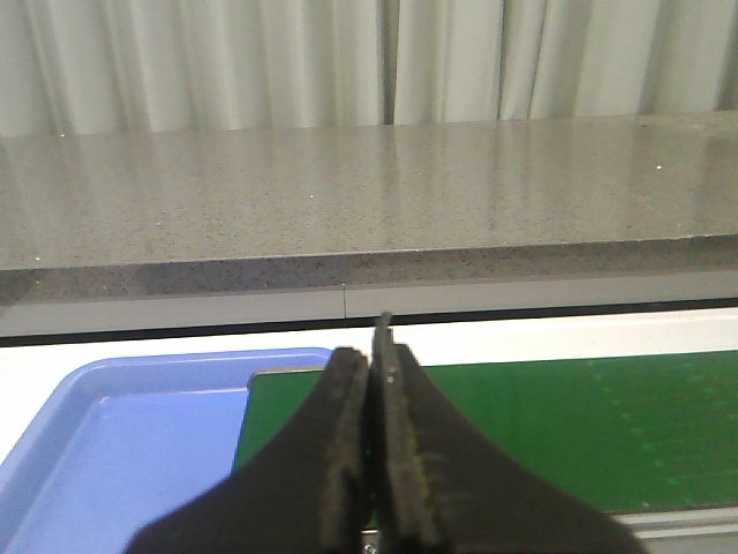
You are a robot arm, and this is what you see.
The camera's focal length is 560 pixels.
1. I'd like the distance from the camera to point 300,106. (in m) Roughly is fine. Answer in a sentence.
From where the picture was taken, point 300,106 is about 1.17 m away.
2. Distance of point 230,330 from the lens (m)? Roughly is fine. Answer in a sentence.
The distance between the lens and point 230,330 is 0.65 m.
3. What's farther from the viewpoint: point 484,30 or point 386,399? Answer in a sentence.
Of point 484,30 and point 386,399, the camera is farther from point 484,30.
